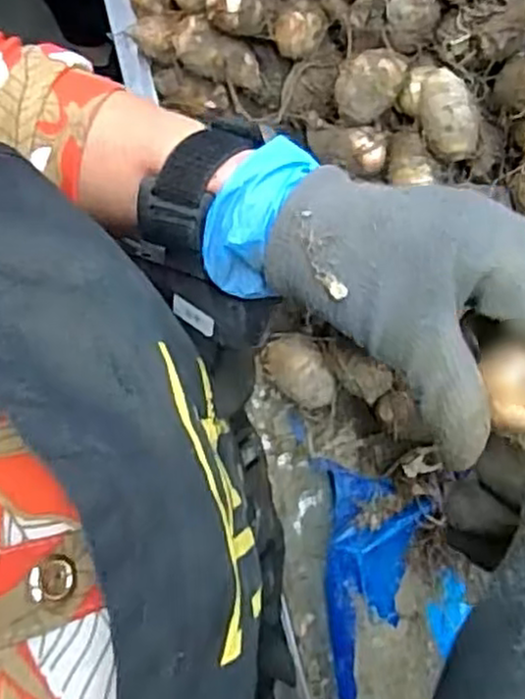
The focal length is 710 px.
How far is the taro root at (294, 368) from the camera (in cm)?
44.4
